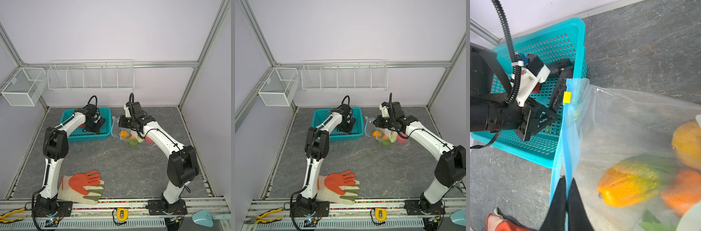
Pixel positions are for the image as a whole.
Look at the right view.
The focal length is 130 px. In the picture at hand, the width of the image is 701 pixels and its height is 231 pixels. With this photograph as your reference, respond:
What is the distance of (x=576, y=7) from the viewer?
38.0 cm

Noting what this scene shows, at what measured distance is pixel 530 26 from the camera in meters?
0.479

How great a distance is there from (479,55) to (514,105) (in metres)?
0.093

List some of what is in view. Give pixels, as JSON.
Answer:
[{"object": "yellow slider", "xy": [567, 97]}, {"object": "bag", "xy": [629, 124]}, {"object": "zipper", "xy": [567, 140]}]

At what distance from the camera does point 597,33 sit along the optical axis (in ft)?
1.115

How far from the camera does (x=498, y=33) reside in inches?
21.53

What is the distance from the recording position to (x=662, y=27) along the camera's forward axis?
0.924ft

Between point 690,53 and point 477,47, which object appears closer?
point 477,47

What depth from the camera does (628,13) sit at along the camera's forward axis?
0.316m

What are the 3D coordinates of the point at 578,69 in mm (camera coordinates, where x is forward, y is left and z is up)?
(218, 13, 73)

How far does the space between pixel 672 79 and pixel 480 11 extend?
0.665 meters

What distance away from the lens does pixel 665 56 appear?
0.271m

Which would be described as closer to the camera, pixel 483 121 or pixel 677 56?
pixel 483 121

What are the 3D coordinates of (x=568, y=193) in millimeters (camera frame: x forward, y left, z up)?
(77, 11, -43)

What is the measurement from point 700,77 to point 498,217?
1.903 ft

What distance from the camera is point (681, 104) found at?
9.75 inches

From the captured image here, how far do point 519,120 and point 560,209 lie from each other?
0.195 metres

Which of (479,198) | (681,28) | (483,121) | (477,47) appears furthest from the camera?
(479,198)
